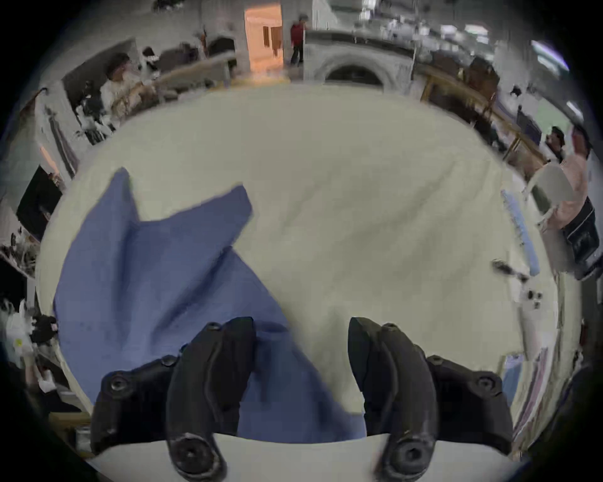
**Taking the spot at x=300, y=355 as the reference, how far behind it is the spot at x=238, y=176 in depth? Report lengths in inches. Format: JSON**
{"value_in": 3.7}

**How far does the spot at x=339, y=187 lie from the point of view of this shot? Report lengths in inches. Format: JSON**
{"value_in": 7.8}

**10 in: is the spot at x=423, y=302 farther than that from the camera? Format: JSON**
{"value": false}

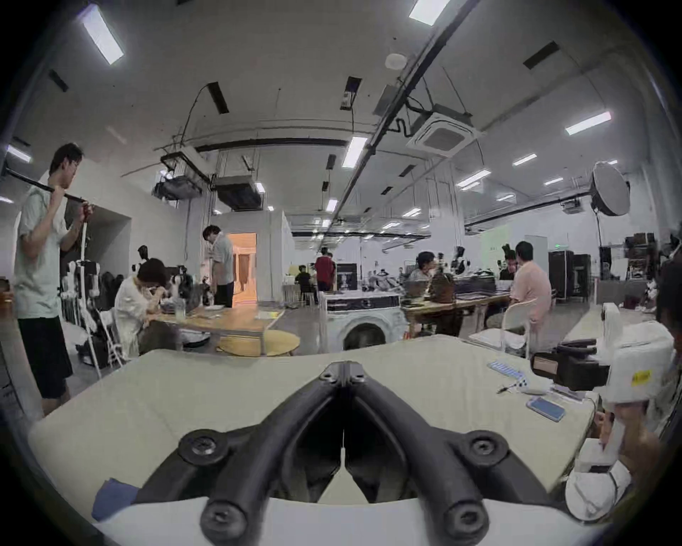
**Taking the spot at x=373, y=308 as the reference, how far behind it is the spot at x=276, y=212 in depth? Report lengths in inches. Format: JSON**
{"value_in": 184.0}

**How far does the spot at x=200, y=258 lie from the point of view of this shot? Report lengths in inches. Format: JSON**
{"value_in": 194.6}

**40 in: is the spot at x=440, y=416 farther than that from the camera? Format: JSON**
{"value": false}

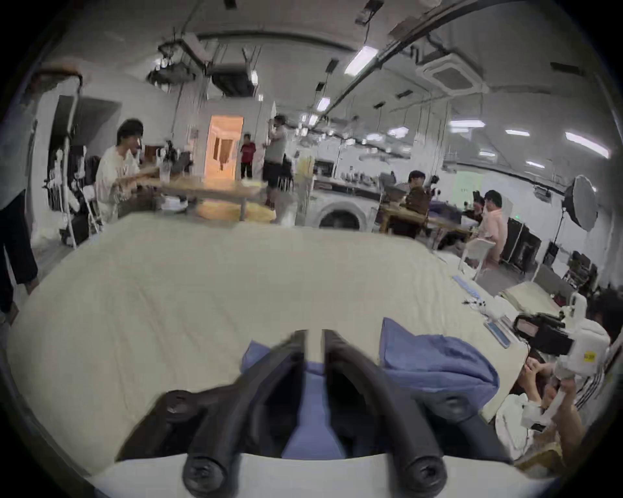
**Taking the spot at x=379, y=329 as the reference, how far behind it is the spot at x=218, y=100 in depth? Report lengths in inches. Format: JSON**
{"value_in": 145.4}

**How far does the spot at x=330, y=281 lie from the point of view of this shot? Report lengths in inches. Format: JSON**
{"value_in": 22.8}

**70 in: is the spot at x=216, y=223 farther than that from the camera? Format: JSON**
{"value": false}

